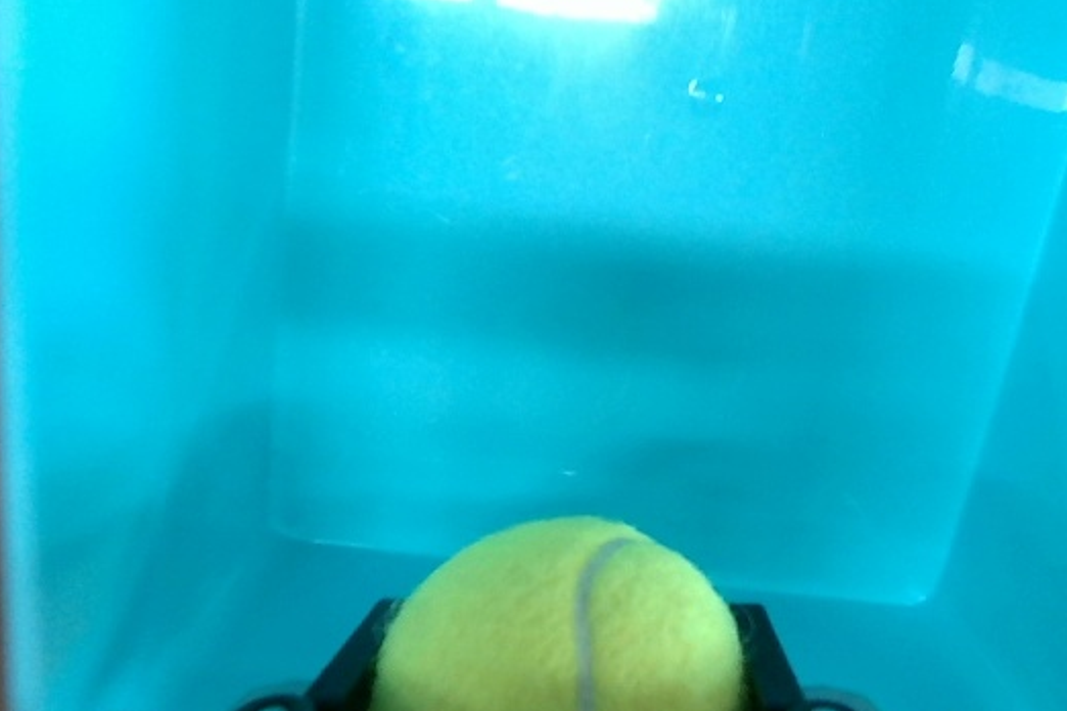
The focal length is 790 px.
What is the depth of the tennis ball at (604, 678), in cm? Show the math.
True size ≈ 5.8 cm
Endpoints: (377, 678), (743, 678)
Apparent size = 743 − 377 = 366 px
Depth = focal length × true size ÷ apparent size = 790 × 5.8 ÷ 366 = 12.5 cm
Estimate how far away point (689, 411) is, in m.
0.24
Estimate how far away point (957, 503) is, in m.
0.26
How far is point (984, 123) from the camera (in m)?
0.23
